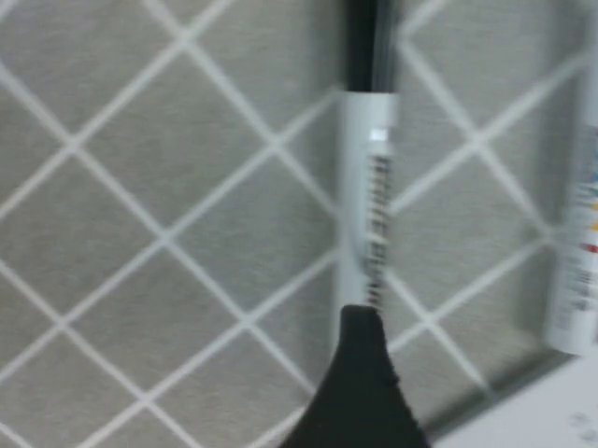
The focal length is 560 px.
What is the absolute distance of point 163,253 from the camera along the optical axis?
0.602 ft

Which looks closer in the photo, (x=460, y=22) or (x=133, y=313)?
(x=460, y=22)

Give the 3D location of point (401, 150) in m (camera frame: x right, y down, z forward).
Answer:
(0.033, -0.025, 0.173)

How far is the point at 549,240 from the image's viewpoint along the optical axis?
0.595 ft

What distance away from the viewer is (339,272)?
175 millimetres

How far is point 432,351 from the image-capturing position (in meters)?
0.194

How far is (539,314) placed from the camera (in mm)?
189

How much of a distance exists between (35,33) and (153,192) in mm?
56

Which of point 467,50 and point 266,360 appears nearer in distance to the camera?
point 467,50

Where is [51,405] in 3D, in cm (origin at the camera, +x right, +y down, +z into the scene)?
(-8.5, 6.1, 20.2)

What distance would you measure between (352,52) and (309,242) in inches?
2.37

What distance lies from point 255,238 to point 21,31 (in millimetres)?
91

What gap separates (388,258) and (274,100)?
0.203ft

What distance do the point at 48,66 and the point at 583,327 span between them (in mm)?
178

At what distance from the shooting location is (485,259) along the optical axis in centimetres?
18.3

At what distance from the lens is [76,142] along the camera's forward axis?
0.568 feet

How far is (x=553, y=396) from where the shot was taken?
0.630ft

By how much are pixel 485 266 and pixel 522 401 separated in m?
0.050

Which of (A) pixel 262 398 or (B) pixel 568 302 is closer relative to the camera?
(B) pixel 568 302

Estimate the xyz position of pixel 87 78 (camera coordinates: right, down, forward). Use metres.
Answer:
(-0.060, -0.045, 0.167)

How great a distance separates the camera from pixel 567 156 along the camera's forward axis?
6.82 inches
